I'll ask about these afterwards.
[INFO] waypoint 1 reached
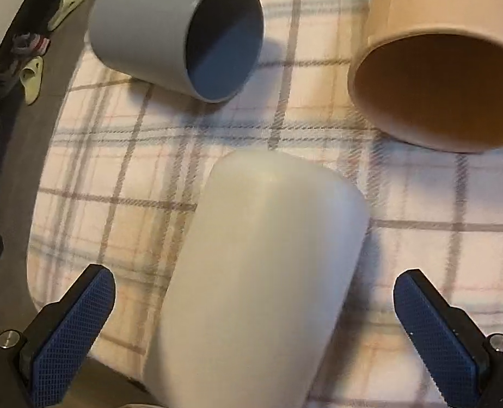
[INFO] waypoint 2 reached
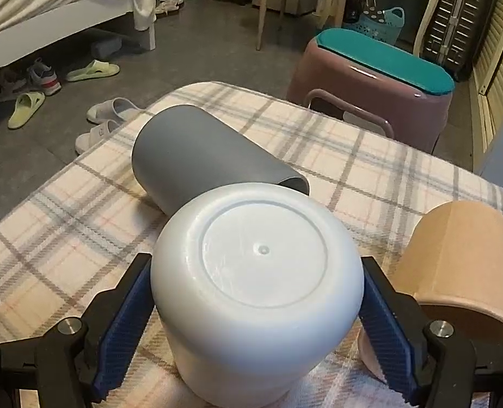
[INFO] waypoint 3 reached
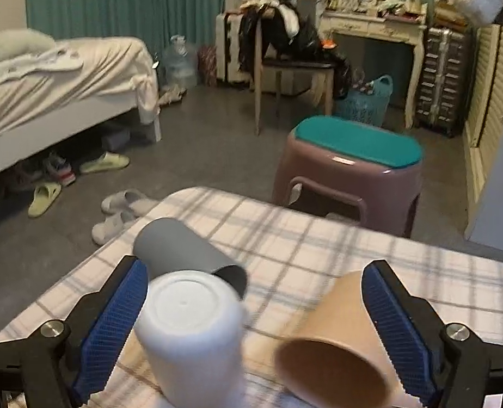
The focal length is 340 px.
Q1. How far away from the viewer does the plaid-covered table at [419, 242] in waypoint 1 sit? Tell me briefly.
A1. The plaid-covered table at [419, 242] in waypoint 1 sits about 6 in away.

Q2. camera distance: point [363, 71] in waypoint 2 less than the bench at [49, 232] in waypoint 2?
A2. No

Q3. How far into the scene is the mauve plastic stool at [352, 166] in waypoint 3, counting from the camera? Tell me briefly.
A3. 26 in from the camera.

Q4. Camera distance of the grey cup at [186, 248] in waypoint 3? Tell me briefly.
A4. Its depth is about 11 in.

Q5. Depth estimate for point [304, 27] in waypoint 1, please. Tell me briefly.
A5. Depth: 8 in.

